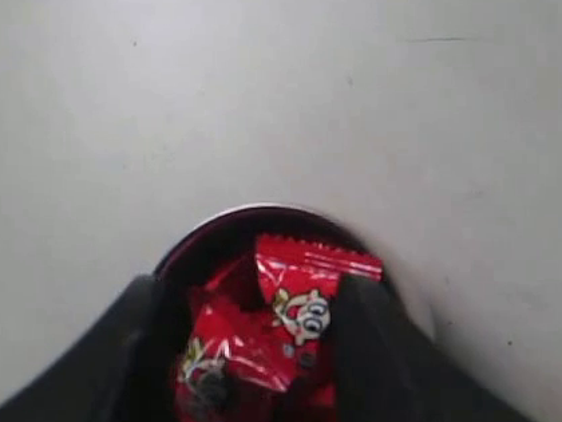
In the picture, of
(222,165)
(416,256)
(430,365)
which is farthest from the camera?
(222,165)

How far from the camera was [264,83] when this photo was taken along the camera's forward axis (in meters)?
0.245

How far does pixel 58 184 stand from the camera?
260 mm

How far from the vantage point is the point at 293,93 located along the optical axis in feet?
0.794

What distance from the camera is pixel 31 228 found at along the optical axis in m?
0.260

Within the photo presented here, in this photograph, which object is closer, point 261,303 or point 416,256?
point 261,303

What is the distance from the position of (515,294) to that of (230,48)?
13.3 cm

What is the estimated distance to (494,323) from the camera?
0.216 m

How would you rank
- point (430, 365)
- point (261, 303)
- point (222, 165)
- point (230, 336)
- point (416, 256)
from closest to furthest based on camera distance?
point (430, 365)
point (230, 336)
point (261, 303)
point (416, 256)
point (222, 165)

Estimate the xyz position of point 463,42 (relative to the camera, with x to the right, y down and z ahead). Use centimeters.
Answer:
(6.4, -5.9, 23.0)

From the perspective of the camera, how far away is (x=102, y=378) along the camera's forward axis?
0.083 metres

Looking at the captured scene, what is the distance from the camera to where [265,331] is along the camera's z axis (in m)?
0.142

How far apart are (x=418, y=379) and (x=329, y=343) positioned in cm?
6.3

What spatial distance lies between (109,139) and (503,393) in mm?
166

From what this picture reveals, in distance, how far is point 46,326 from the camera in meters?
0.252

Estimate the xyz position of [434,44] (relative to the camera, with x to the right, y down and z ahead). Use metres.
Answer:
(0.054, -0.059, 0.232)

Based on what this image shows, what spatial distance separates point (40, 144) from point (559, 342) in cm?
20.1

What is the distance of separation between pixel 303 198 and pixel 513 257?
0.234 ft

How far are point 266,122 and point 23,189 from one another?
0.339 feet

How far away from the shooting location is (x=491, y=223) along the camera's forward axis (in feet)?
0.722

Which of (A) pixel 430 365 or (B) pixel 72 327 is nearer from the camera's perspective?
(A) pixel 430 365

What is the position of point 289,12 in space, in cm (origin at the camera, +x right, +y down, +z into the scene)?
(0.3, -7.6, 24.7)
